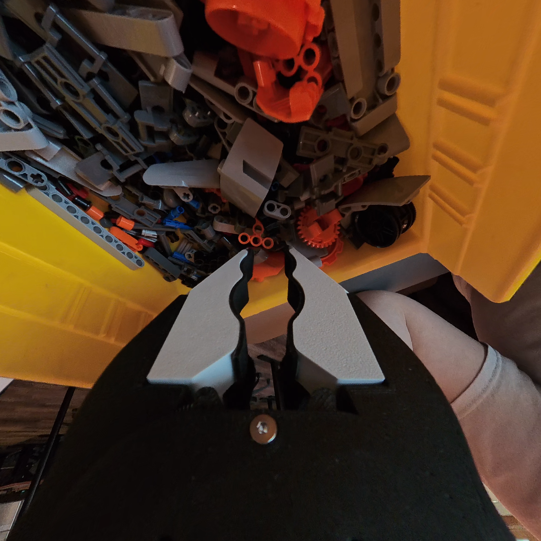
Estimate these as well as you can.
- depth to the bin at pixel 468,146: 8 cm.
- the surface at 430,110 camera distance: 9 cm.
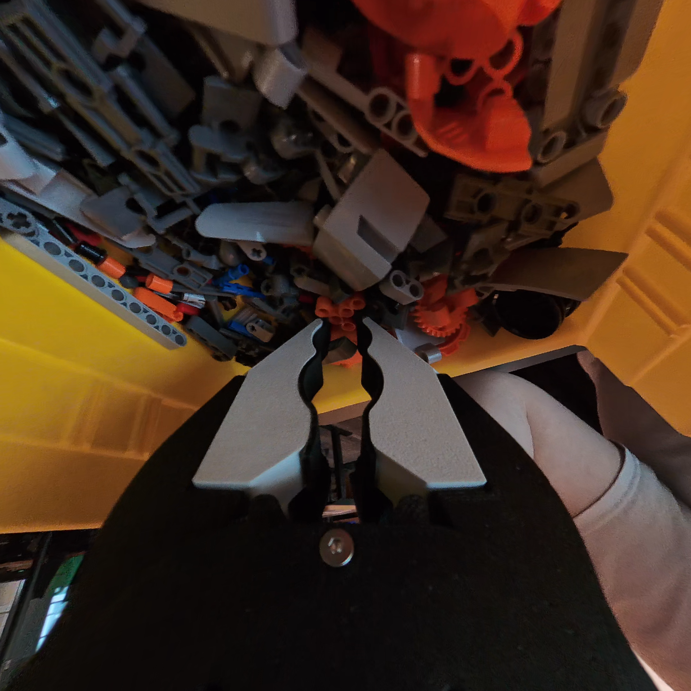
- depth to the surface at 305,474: 7 cm.
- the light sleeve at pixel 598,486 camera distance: 22 cm.
